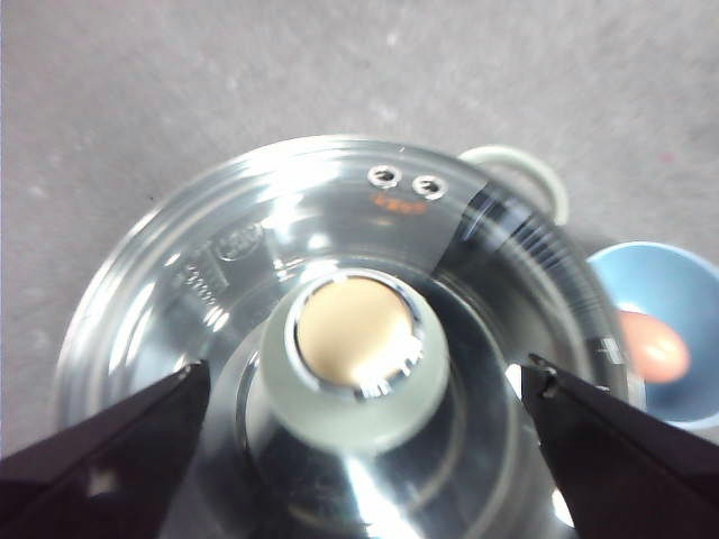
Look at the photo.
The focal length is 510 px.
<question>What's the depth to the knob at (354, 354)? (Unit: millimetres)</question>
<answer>approx. 164 millimetres</answer>
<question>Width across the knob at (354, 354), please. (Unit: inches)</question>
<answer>approx. 1.5 inches</answer>
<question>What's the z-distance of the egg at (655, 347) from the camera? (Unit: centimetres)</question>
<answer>approx. 32.7 centimetres</answer>
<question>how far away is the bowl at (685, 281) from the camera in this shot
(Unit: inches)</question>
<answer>approx. 13.4 inches</answer>
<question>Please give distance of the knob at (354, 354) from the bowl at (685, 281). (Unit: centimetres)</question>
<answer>approx. 27.9 centimetres</answer>
